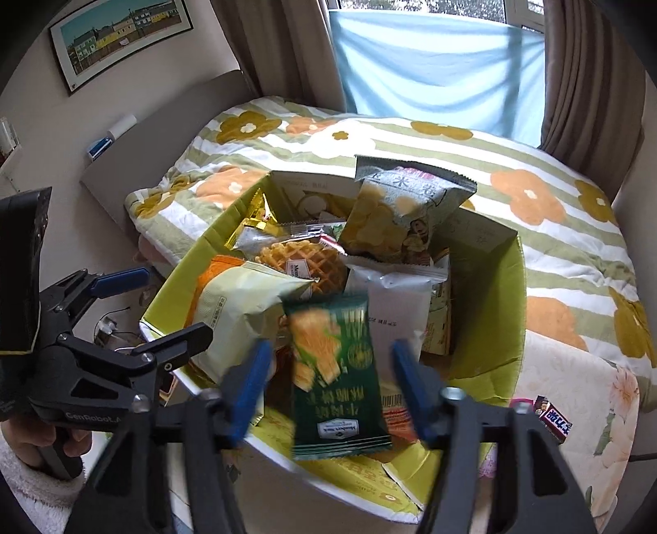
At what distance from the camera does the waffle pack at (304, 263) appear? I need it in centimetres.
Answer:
21.5 cm.
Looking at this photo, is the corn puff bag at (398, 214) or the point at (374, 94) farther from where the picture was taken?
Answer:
The point at (374, 94).
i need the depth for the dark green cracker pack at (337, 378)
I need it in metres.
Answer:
0.106 m.
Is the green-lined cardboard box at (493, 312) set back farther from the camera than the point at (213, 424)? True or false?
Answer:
True.
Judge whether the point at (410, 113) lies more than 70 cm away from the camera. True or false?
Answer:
True.
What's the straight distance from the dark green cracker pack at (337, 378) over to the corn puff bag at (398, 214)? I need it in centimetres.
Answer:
11.5 cm.
